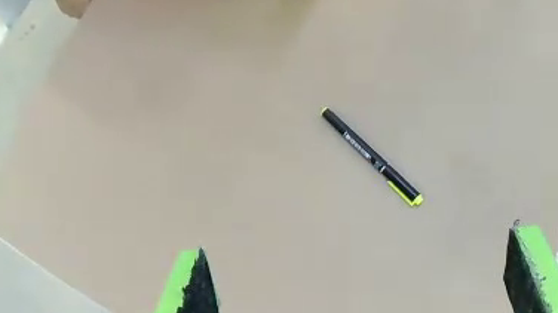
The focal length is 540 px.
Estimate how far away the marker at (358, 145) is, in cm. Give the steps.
Real size: about 13.3 cm
Endpoints: (322, 111), (420, 204)
Apparent size = sqrt((420 - 322)^2 + (204 - 111)^2) = 135 px
Distance = focal length * real size / apparent size = 540 * 13.3 / 135 = 53.2 cm
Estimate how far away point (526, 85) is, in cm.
53.8
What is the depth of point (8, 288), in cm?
132.0
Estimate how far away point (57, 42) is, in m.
1.676
